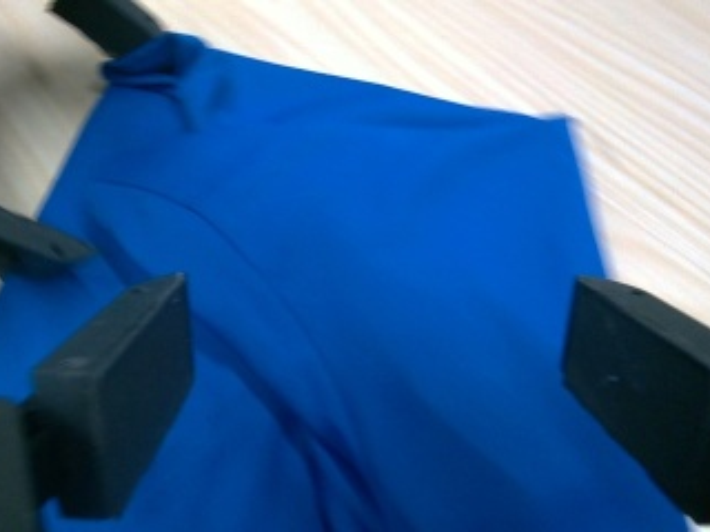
### From this vantage point, how far off is the spot at pixel (533, 114)? (in centimetres) Roughly is fine. Number only.
22

### Depth estimate for the spot at pixel (285, 220), please. (in centimetres) Roughly is fine. Number only.
17

### Say the depth of the spot at pixel (325, 486). (in centimetres) Roughly is fine. Number only.
13

